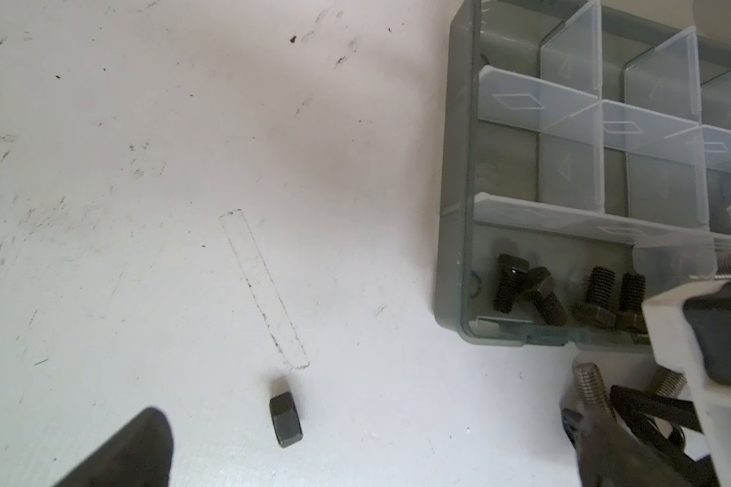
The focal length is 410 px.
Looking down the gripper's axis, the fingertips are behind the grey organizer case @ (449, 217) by 14.8 cm.
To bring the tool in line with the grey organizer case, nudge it right.
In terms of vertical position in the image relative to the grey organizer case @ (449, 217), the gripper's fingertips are further down.
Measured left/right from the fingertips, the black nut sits 4.3 cm to the left.
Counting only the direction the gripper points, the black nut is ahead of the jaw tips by 7.2 cm.
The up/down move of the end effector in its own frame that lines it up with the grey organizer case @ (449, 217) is 2.8 cm down.
